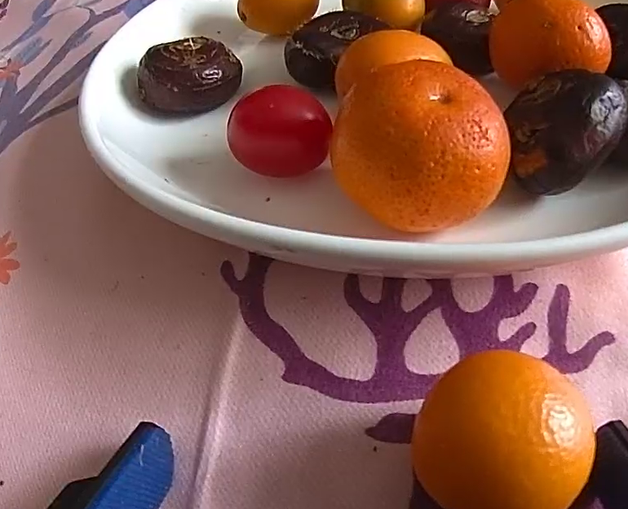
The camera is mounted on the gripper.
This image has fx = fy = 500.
the tangerine near <503, 440> depth from viewpoint - 7.7 cm
spatial distance the tangerine near <503, 440> to the spot at <31, 322> - 14.2 cm
closer to viewer the spot at <76, 417> vs the spot at <31, 322> - The spot at <76, 417>
lens-to-spot at <360, 459> distance - 10.8 cm
sensor-to-spot at <294, 96> distance - 14.3 cm
the spot at <45, 328> distance from lens - 14.1 cm
the spot at <513, 84> depth from viewpoint - 16.3 cm
viewer distance to the spot at <201, 379> - 12.5 cm
